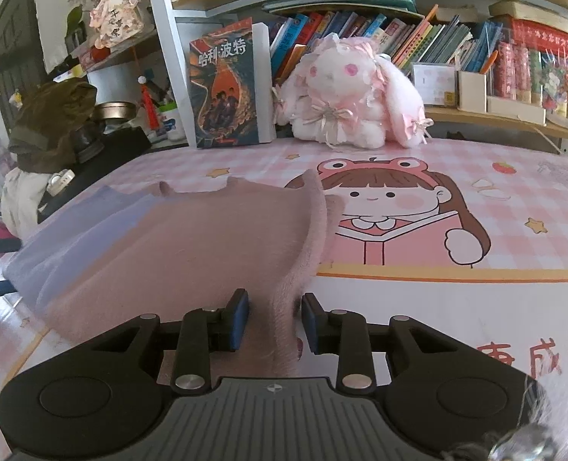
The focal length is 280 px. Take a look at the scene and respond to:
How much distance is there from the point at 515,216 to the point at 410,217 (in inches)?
4.41

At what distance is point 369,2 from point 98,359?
540 millimetres

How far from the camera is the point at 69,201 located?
465 millimetres

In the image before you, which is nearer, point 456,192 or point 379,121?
point 456,192

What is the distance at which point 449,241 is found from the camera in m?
0.195

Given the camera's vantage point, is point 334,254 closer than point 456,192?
Yes

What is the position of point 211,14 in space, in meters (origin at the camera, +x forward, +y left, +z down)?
(0.506, 0.163, -0.507)

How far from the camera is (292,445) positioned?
3.9cm

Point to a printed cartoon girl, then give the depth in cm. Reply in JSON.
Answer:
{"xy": [396, 214], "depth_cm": 23.8}

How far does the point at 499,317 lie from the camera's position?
0.129 metres

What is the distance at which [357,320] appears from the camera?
0.290 feet

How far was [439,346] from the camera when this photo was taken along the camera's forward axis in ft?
0.225

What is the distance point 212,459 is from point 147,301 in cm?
14.8

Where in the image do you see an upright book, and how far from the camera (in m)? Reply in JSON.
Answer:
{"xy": [225, 85], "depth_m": 0.449}

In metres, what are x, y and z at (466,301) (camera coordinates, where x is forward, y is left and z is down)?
(0.146, -0.115, 0.044)

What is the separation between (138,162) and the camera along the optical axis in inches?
22.39

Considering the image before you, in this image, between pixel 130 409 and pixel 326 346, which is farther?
pixel 326 346

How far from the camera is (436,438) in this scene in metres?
0.036

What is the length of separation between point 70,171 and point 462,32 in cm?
82.3
